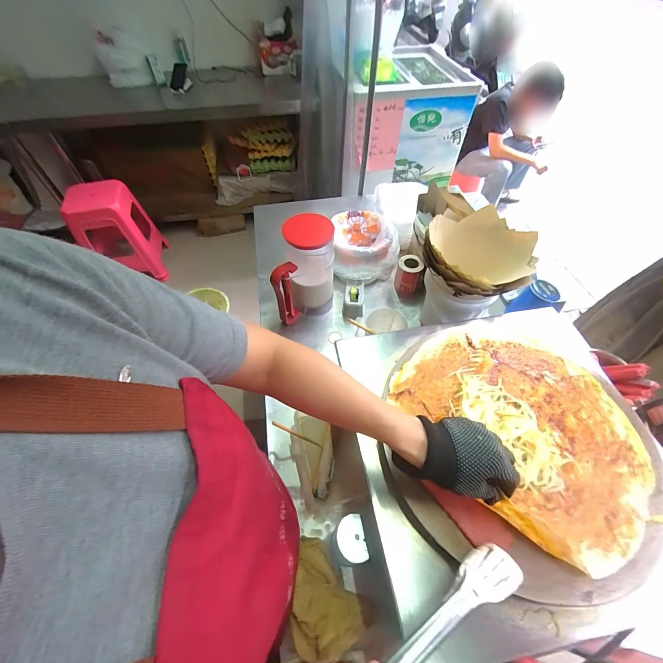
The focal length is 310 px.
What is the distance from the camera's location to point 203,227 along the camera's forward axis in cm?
232.2

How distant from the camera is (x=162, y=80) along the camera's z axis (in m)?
1.865

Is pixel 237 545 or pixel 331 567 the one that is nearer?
pixel 237 545

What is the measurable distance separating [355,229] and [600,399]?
759mm

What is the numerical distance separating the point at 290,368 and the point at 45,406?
22.4 centimetres

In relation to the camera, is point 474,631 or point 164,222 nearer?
point 474,631

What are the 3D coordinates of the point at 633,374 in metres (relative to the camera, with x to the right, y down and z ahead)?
(0.609, 0.086, 0.625)

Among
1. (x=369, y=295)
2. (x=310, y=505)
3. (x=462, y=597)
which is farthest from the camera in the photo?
(x=369, y=295)

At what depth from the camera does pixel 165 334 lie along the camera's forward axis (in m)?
0.255

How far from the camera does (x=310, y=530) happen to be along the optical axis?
571 millimetres

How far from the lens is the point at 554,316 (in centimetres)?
64.7

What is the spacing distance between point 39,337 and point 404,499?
1.401ft

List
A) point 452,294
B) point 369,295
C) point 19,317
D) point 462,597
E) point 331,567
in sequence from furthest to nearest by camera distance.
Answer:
point 369,295
point 452,294
point 331,567
point 462,597
point 19,317

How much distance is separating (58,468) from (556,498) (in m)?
0.531

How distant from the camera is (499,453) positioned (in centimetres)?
32.6

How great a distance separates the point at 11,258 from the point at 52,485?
0.428ft

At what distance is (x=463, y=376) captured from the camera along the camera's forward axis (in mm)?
518

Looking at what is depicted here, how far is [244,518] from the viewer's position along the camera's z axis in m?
0.261

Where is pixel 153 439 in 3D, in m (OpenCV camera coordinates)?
(-0.124, 0.075, 0.216)

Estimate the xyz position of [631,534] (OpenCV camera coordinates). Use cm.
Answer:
(37.5, 25.4, 38.8)

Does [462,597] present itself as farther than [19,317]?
Yes

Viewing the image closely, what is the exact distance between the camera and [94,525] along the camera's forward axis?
0.178m

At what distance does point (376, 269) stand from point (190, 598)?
844 mm
